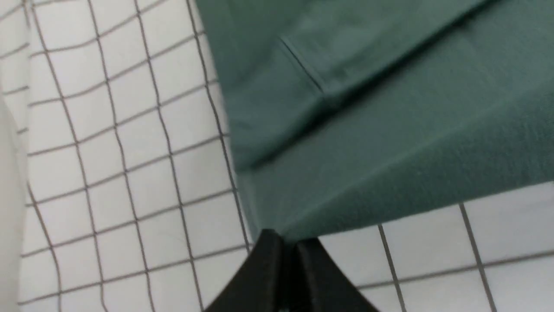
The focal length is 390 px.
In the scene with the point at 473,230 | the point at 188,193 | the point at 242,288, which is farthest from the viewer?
the point at 188,193

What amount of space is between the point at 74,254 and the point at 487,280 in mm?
322

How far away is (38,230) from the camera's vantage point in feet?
1.188

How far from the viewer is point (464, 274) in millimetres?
226

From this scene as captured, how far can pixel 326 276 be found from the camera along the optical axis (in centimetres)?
8.8

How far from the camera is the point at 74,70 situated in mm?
349

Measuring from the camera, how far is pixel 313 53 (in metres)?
0.266

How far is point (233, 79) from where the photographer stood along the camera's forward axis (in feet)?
0.950

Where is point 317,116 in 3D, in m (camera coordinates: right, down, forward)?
(0.025, -0.030, 0.261)

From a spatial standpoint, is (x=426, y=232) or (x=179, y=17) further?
(x=179, y=17)

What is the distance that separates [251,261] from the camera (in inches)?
3.69

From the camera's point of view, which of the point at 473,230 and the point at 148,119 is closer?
the point at 473,230

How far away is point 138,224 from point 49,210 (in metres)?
0.102

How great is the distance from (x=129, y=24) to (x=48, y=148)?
138 millimetres

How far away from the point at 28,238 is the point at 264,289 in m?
0.370

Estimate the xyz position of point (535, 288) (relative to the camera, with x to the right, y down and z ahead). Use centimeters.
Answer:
(13.9, 6.9, 21.2)

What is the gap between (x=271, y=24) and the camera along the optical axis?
0.280 m

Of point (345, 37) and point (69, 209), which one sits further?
point (69, 209)

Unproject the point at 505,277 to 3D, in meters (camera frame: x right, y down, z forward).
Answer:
(0.126, 0.065, 0.218)

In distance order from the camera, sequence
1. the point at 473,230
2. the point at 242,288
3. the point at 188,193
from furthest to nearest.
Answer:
1. the point at 188,193
2. the point at 473,230
3. the point at 242,288

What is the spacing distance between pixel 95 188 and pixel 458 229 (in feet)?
0.934

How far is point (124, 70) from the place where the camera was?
32.8cm
